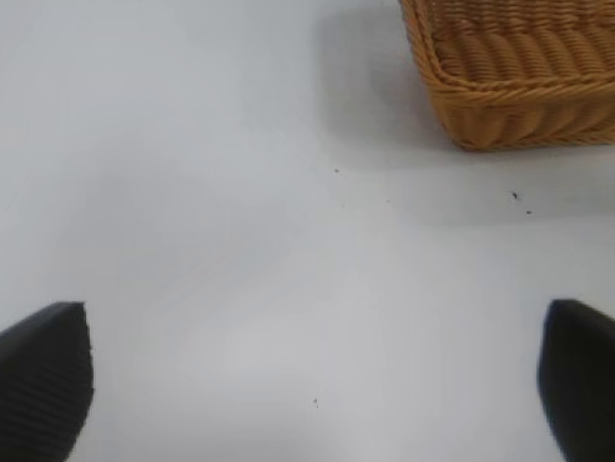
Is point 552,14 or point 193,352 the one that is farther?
point 552,14

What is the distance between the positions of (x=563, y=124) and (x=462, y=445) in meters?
0.21

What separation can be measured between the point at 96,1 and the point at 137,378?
14.49 inches

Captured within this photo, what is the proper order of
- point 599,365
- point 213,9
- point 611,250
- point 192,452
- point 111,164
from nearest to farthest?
1. point 599,365
2. point 192,452
3. point 611,250
4. point 111,164
5. point 213,9

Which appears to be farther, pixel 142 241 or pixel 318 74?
pixel 318 74

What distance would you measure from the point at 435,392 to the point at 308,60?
28.4 cm

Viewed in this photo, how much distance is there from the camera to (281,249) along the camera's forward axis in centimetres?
40.0

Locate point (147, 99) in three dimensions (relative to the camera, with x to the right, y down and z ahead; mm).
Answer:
(-121, -100, 490)

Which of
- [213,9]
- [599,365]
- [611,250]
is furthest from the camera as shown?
[213,9]

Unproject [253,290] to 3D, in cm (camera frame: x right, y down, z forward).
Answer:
(-3.2, 3.5, 38.4)

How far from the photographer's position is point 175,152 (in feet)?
1.49

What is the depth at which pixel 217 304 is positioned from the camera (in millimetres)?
380

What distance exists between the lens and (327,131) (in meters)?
0.46

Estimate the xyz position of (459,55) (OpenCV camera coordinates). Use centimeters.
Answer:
(11.5, -13.3, 48.2)

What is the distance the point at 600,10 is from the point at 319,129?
0.24 meters

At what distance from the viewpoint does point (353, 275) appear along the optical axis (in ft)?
1.27

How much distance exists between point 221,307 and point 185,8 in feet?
0.99

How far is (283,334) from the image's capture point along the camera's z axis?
36.6cm

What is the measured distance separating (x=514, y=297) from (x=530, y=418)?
7.0 centimetres

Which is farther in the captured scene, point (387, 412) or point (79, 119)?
point (79, 119)

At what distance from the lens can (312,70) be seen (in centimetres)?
50.1

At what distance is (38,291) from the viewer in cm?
39.0

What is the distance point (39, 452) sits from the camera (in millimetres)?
107
